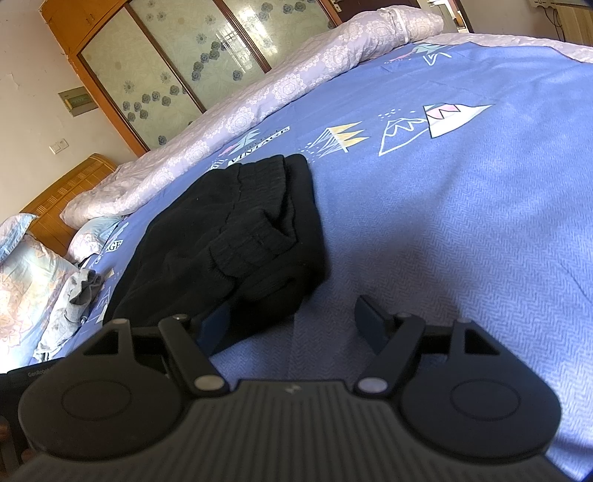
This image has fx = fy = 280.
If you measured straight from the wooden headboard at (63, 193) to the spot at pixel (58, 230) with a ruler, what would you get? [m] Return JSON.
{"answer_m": 0.26}
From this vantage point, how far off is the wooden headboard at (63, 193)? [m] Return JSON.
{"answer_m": 1.16}
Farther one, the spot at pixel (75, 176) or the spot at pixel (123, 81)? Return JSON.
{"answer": "spot at pixel (123, 81)"}
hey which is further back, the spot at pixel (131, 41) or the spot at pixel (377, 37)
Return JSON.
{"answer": "spot at pixel (131, 41)"}
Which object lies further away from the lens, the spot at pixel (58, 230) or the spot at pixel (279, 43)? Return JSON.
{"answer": "spot at pixel (279, 43)"}
